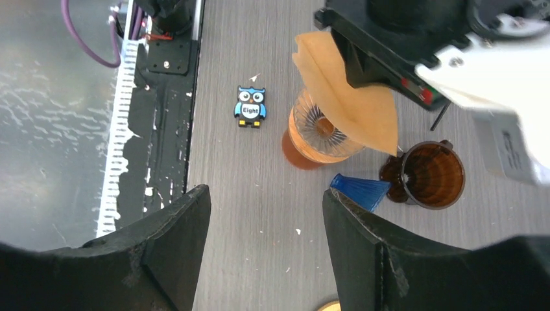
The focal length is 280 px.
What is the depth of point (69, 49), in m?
0.477
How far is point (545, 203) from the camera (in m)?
0.529
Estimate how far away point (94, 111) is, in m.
0.467
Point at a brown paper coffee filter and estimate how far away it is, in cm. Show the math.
Pixel: (358, 109)
Edge pixels: (298, 47), (397, 140)
Span in pixels = √((397 - 298)² + (140 - 47)²) = 136 px
True span ≈ 12.1 cm
Distance from the camera = focal length × true span / span in pixels = 280 × 12.1 / 136 = 24.9 cm
